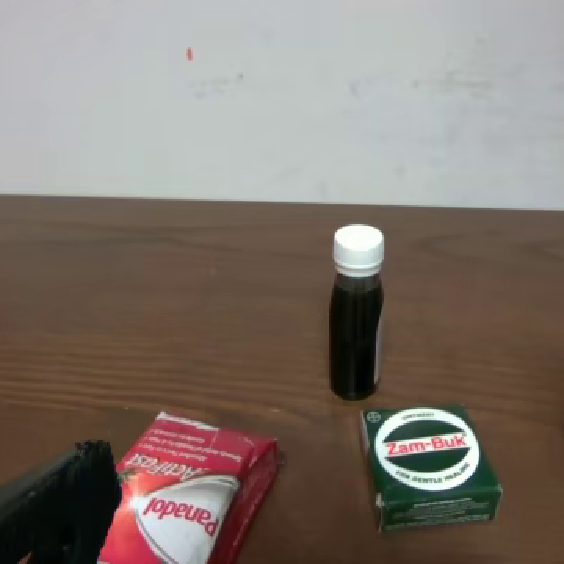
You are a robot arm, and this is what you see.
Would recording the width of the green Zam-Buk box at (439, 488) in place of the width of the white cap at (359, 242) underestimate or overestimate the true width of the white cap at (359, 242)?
overestimate
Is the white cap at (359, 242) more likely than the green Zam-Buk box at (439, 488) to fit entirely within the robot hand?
yes
